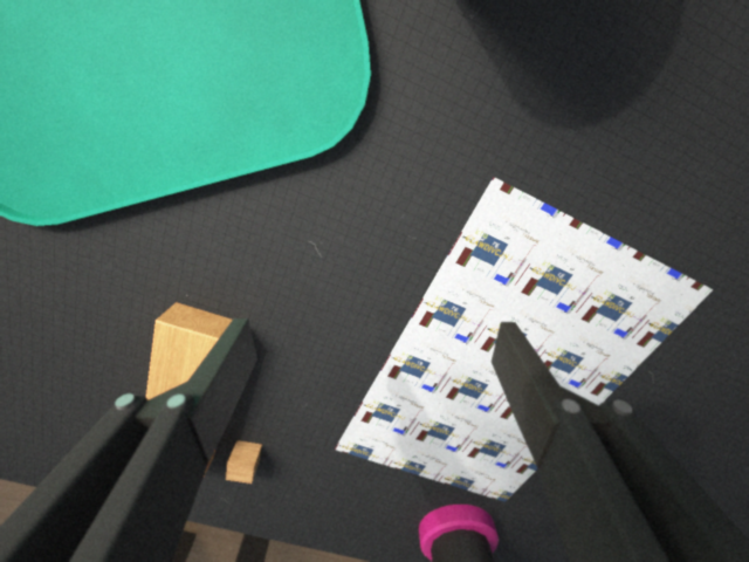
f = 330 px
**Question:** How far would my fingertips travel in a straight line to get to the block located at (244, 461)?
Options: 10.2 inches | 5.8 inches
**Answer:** 10.2 inches

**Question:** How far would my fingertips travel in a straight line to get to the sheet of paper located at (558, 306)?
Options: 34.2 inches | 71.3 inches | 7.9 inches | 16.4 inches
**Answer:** 7.9 inches

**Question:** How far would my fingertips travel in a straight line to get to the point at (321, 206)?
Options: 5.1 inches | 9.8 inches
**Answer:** 5.1 inches

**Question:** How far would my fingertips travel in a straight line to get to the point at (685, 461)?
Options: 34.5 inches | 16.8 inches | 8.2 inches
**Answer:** 16.8 inches

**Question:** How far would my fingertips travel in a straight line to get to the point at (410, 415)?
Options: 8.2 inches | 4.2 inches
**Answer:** 8.2 inches

